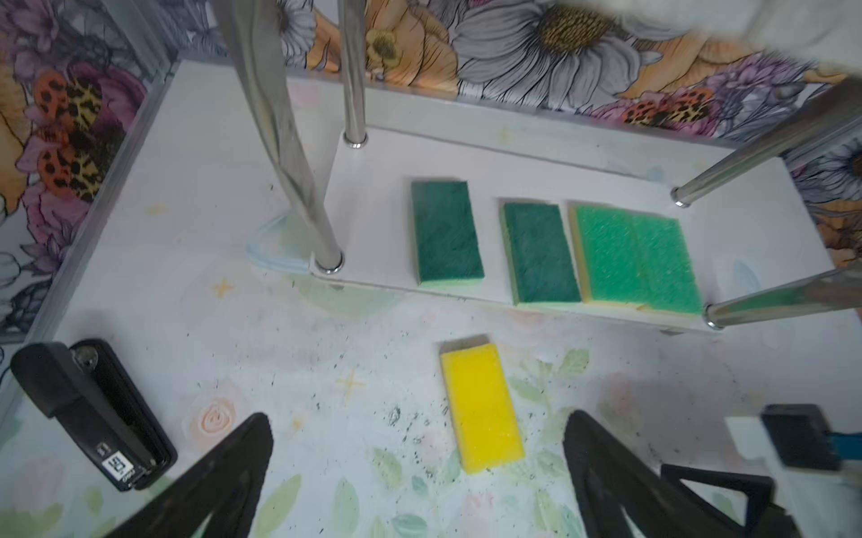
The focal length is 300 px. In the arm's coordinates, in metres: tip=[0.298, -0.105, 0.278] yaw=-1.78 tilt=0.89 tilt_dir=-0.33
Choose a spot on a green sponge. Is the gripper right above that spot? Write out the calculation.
Green sponge: pixel (447, 243)
Where the gripper would land: (382, 412)
Error right in the picture ≈ 0.060 m
Error up in the picture ≈ 0.156 m
Picture right, in the arm's axes = (cos(yaw), sin(yaw)) = (cos(-1.78), sin(-1.78)) = (-0.208, -0.978)
Picture up, in the arm's axes = (-sin(yaw), cos(yaw)) = (0.978, -0.208)
Move = error right × picture right + error up × picture up = 0.060 × (-0.208, -0.978) + 0.156 × (0.978, -0.208) = (0.140, -0.091) m
New position = tip + move = (0.298, -0.105) + (0.140, -0.091) = (0.438, -0.196) m
Length of the move = √(0.140² + (-0.091)²) = 0.167 m
Lined up (within 0.02 m)? 0.167 ≥ 0.02, so no
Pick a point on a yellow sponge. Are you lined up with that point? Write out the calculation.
Yellow sponge: pixel (480, 402)
Where the gripper would land: (382, 412)
Error right in the picture ≈ 0.108 m
Error up in the picture ≈ 0.009 m
Picture right, in the arm's axes = (cos(yaw), sin(yaw)) = (cos(-1.78), sin(-1.78)) = (-0.208, -0.978)
Picture up, in the arm's axes = (-sin(yaw), cos(yaw)) = (0.978, -0.208)
Move = error right × picture right + error up × picture up = 0.108 × (-0.208, -0.978) + 0.009 × (0.978, -0.208) = (-0.014, -0.107) m
New position = tip + move = (0.298, -0.105) + (-0.014, -0.107) = (0.284, -0.212) m
Length of the move = √((-0.014)² + (-0.107)²) = 0.108 m
Lined up (within 0.02 m)? 0.108 ≥ 0.02, so no
